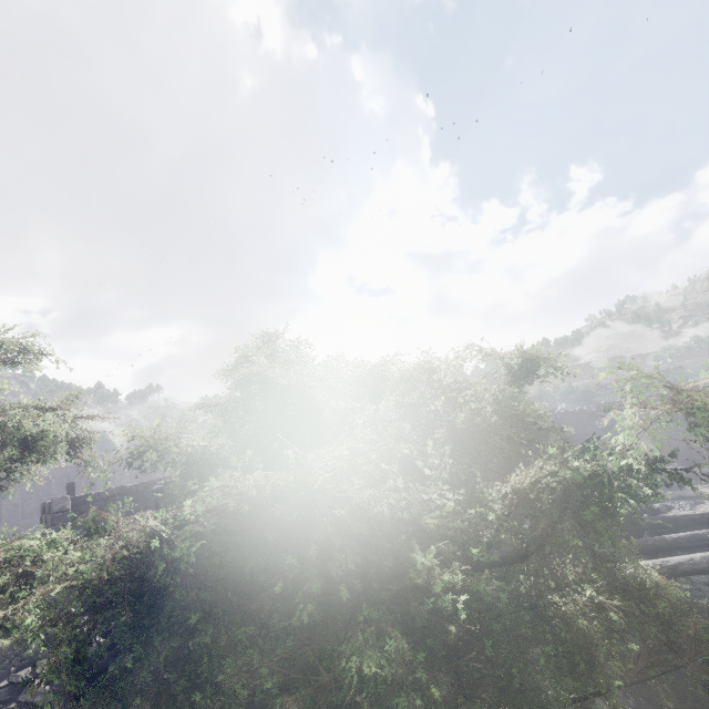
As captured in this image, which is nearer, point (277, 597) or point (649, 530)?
point (277, 597)

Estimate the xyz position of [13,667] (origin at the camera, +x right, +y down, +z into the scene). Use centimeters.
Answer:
(-1013, 931, 1055)

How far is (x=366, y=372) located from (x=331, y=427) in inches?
101

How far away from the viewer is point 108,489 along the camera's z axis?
15.3m

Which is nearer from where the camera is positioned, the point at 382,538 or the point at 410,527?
the point at 382,538

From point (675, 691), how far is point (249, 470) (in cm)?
1094

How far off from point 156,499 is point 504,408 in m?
11.7

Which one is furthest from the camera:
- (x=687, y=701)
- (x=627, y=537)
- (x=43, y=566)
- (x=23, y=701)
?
(x=627, y=537)

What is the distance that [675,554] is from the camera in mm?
13688

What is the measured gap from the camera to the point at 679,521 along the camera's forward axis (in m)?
11.8

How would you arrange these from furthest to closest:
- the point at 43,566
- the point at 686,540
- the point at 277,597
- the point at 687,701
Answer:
the point at 686,540 > the point at 687,701 > the point at 43,566 > the point at 277,597

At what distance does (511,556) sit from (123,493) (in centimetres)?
1710

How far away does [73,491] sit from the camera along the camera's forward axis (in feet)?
54.0

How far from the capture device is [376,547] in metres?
2.61

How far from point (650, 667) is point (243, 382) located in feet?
19.4

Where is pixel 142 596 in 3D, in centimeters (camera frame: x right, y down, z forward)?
(-192, 219, 321)

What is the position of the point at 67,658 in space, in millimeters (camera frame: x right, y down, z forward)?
(-2406, 2545, 2967)

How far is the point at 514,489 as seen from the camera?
15.1 ft

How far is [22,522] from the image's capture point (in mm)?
33438

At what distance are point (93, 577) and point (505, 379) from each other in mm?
5448

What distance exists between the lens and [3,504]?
3275cm

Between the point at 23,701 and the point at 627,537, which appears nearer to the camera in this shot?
the point at 23,701

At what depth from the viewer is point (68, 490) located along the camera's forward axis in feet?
53.7
